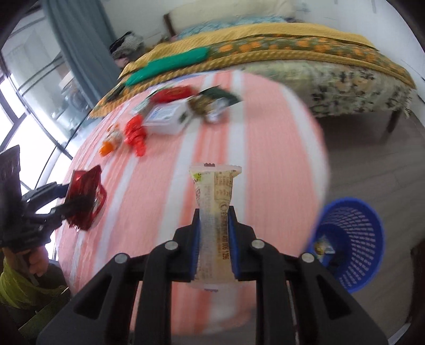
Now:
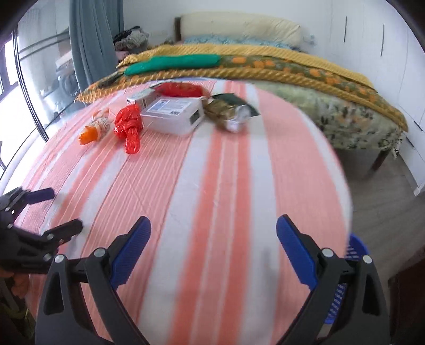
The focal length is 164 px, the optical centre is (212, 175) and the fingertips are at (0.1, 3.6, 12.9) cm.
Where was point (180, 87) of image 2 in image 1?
[171, 92]
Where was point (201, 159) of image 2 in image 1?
[190, 151]
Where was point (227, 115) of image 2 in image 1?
[207, 110]
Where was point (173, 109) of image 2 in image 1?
[165, 115]
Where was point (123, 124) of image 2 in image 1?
[131, 134]
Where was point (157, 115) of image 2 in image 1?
[154, 122]
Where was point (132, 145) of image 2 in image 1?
[140, 150]
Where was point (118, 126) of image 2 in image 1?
[128, 136]
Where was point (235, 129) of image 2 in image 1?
[215, 121]
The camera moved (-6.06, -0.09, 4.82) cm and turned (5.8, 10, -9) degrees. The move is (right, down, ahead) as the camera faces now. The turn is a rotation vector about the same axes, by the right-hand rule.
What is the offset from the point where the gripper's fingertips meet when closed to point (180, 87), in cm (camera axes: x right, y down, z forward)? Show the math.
Same point in image 1: (171, 92)
Lens distortion: noticeable, but triangulation still works here
With the camera's turn undone = (171, 92) rotated by (-5.8, -10, 9) degrees = (154, 101)
Shift in x = 154 − 180 = -26 px
Pixels from centre = 154 − 212 = -58 px
Depth = (focal length × move right − pixels from centre × move ahead) / shift = (164 × (-6.06) − (-58) × 4.82) / (-26) = (-993.84 − (-279.56)) / (-26) = -714.28 / (-26) = 27.5 cm
Right of the camera ≈ -6.0 cm
Down from the camera ≈ -16.7 cm
Offset = (right, down, depth) − fingertips = (-6.0, -16.7, 27.5) − (0.1, 3.6, 12.9) = (-6.1, -20.3, 14.6) cm
Between the fingers? no
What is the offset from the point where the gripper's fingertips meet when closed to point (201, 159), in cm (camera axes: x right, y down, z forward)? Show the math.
Same point in image 1: (190, 151)
Lens distortion: small
With the camera's turn undone = (190, 151) rotated by (-5.8, -10, 9) degrees = (163, 162)
Shift in x = 163 − 201 = -38 px
Pixels from centre = 163 − 212 = -49 px
Depth = (focal length × move right − pixels from centre × move ahead) / shift = (164 × (-6.06) − (-49) × 4.82) / (-38) = (-993.84 − (-236.18)) / (-38) = -757.66 / (-38) = 19.9 cm
Right of the camera = (x − centre x) × depth / focal length = (201 − 212) × 19.9 / 164 = -1.3 cm
Down from the camera = (y − centre y) × depth / focal length = (159 − 175) × 19.9 / 164 = -1.9 cm
Offset = (right, down, depth) − fingertips = (-1.3, -1.9, 19.9) − (0.1, 3.6, 12.9) = (-1.4, -5.5, 7.0) cm
Between the fingers? no
